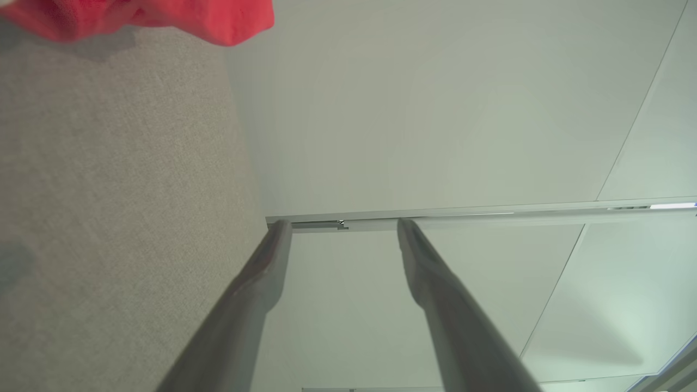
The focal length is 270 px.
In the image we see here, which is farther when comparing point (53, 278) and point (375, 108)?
point (375, 108)

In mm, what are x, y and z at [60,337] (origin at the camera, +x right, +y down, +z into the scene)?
(-139, 62, 121)

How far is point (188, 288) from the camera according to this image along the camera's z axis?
21.9cm

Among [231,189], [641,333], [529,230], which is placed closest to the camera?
[231,189]

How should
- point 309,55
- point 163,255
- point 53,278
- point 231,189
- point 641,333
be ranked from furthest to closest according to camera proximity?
point 641,333
point 309,55
point 231,189
point 163,255
point 53,278

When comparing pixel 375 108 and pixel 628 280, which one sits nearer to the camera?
pixel 375 108

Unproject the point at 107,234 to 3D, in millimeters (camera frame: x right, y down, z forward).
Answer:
(-139, 15, 149)

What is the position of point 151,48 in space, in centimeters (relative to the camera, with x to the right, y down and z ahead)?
(-14.8, -12.1, 19.4)

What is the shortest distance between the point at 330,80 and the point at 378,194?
0.325 metres

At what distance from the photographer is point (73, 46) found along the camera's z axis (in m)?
0.133

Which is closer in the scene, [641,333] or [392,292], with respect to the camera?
[392,292]

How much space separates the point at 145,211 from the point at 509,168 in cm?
80.3

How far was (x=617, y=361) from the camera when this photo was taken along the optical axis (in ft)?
4.225

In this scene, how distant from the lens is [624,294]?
3.308ft

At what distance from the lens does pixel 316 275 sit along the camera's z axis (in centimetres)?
92.7

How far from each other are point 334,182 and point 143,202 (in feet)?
1.897

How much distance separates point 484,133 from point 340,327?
86.4cm

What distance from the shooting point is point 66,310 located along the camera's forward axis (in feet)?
0.407

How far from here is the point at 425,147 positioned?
691 mm

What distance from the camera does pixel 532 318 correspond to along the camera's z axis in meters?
1.052

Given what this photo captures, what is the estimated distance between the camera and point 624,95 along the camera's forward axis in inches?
24.08

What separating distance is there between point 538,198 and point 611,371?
54.23 inches

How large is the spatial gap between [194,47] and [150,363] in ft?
0.923
